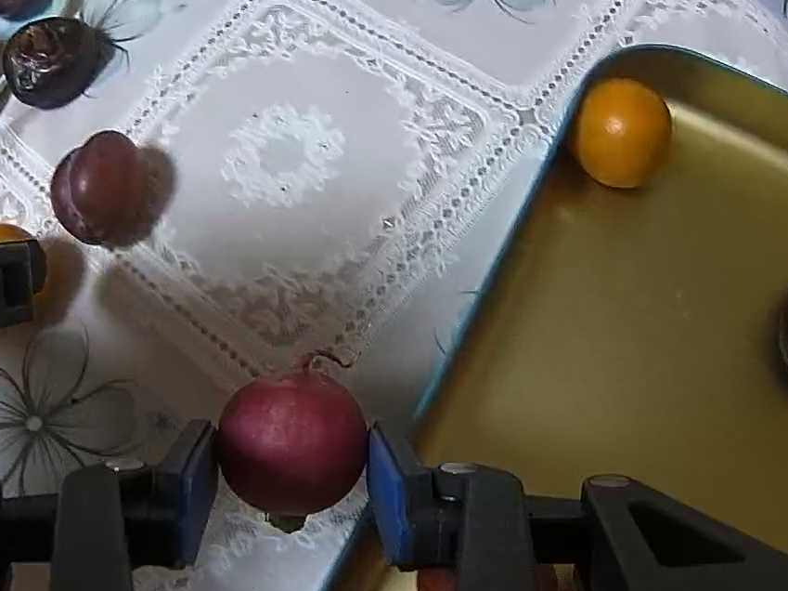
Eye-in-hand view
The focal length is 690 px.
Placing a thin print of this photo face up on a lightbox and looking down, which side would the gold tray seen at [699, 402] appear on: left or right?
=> right
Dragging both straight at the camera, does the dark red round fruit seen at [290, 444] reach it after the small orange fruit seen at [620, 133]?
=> no
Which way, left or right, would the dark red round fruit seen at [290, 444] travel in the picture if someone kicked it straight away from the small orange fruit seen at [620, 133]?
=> left
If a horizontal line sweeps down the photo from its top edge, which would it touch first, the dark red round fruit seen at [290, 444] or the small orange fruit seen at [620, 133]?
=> the small orange fruit
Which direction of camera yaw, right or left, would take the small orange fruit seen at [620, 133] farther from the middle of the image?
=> left
